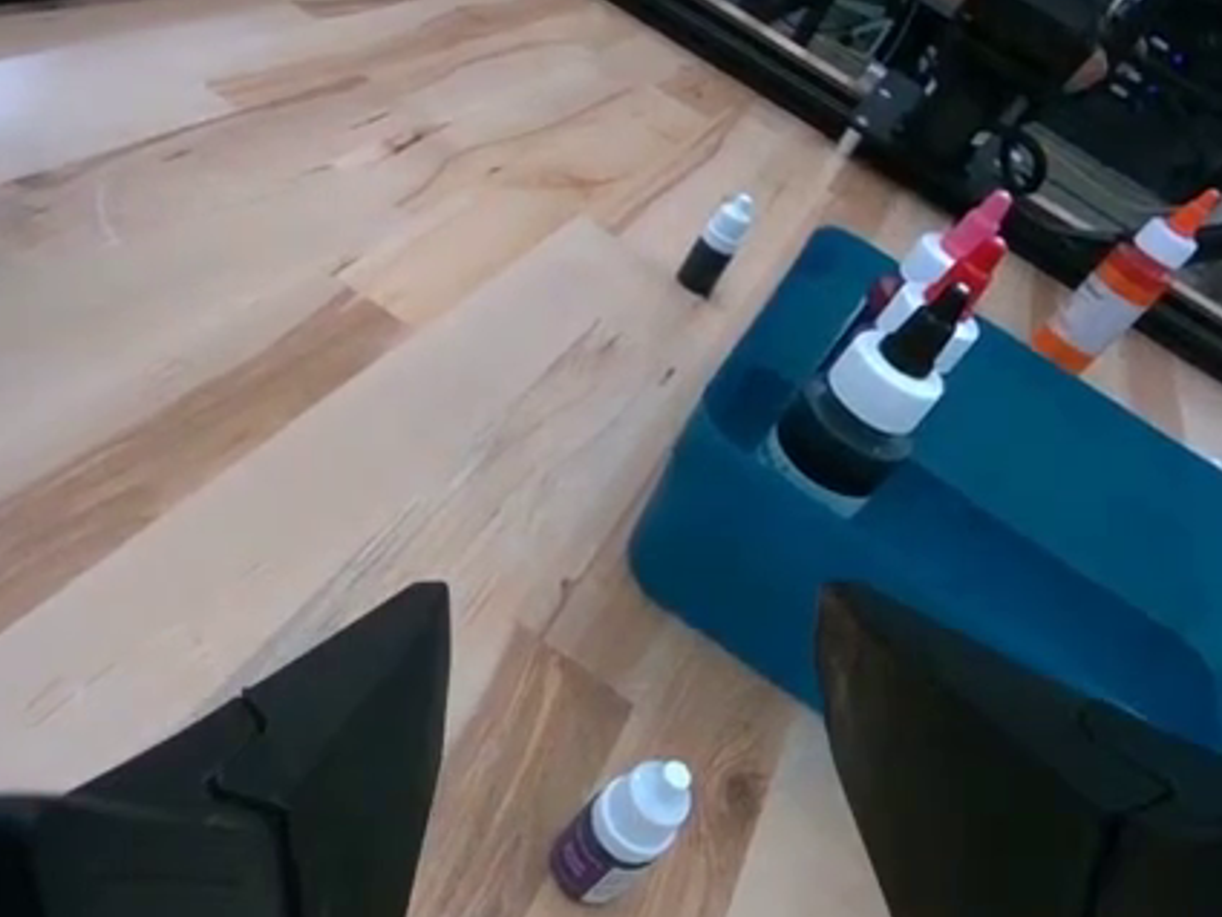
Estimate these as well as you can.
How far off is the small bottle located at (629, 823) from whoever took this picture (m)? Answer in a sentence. The small bottle located at (629, 823) appears at a camera distance of 0.197 meters.
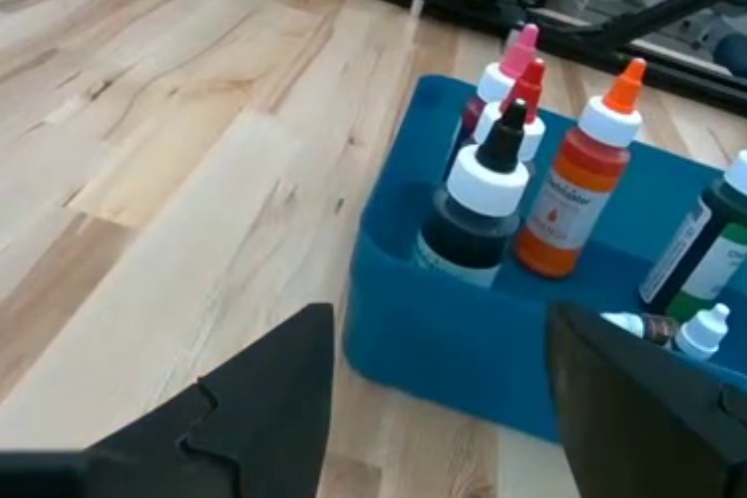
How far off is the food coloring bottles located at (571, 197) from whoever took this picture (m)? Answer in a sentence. The food coloring bottles located at (571, 197) appears at a camera distance of 0.329 meters.
